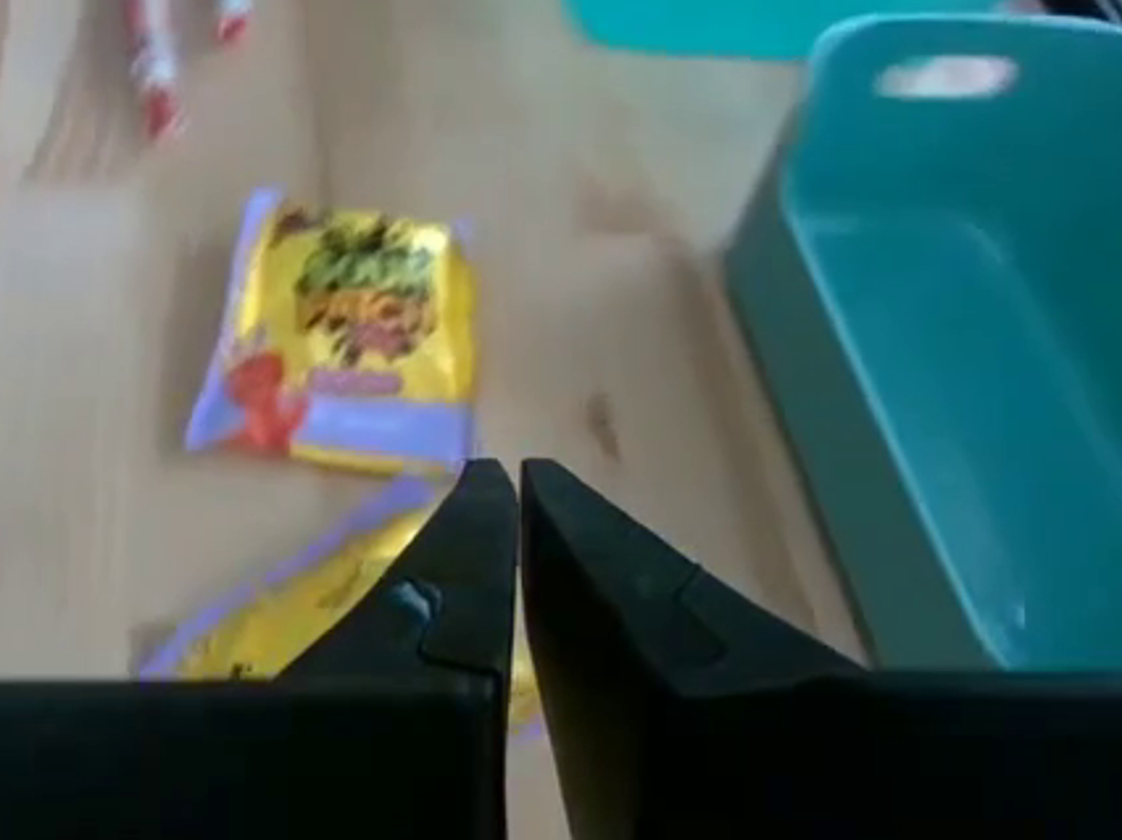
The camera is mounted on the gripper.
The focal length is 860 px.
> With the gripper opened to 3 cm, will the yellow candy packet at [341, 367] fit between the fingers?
No.
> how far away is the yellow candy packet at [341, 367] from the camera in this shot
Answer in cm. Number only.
22.4
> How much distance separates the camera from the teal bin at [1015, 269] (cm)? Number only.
30.2
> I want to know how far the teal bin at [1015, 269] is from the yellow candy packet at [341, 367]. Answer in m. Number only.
0.245
